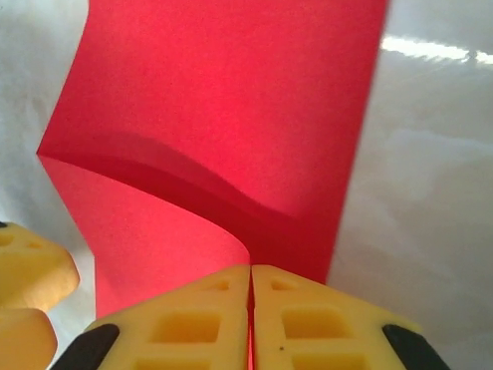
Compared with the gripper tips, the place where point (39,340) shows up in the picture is lower.
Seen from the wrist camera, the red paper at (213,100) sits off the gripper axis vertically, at 3.6 centimeters up.
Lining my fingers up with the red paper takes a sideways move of 1.0 centimeters left.
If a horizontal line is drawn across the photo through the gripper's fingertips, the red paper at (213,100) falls above it.
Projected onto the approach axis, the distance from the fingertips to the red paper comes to 2.8 centimeters.
